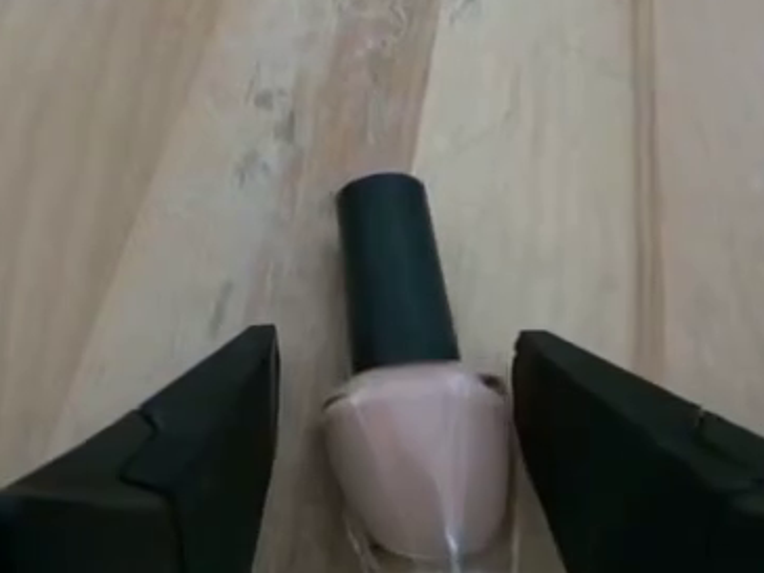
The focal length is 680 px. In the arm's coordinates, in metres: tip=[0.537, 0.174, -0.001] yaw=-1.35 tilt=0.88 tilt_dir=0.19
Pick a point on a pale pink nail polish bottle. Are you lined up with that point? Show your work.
Pale pink nail polish bottle: pixel (416, 454)
Where the gripper would land if lowered vertically: (390, 351)
Offset right in the image ≈ 0.001 m
Offset up in the image ≈ -0.020 m
Image right, in the arm's axes = (cos(yaw), sin(yaw)) = (cos(-1.35), sin(-1.35)) = (0.219, -0.976)
Image up, in the arm's axes = (-sin(yaw), cos(yaw)) = (0.976, 0.219)
Move = offset right · image right + offset up · image up = 0.001 · (0.219, -0.976) + (-0.020) · (0.976, 0.219) = (-0.019, -0.005) m
New position = tip + move = (0.537, 0.174) + (-0.019, -0.005) = (0.518, 0.169) m
Distance to move = √((-0.019)² + (-0.005)²) = 0.01965 m
Lined up (within 0.02 m)? 0.01965 < 0.02, so yes
